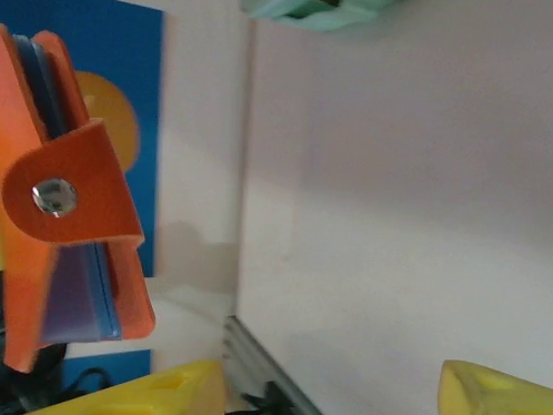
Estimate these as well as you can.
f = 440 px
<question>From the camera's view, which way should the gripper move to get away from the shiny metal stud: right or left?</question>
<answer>right</answer>
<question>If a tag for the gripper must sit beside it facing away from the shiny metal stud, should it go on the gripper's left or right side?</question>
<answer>right</answer>
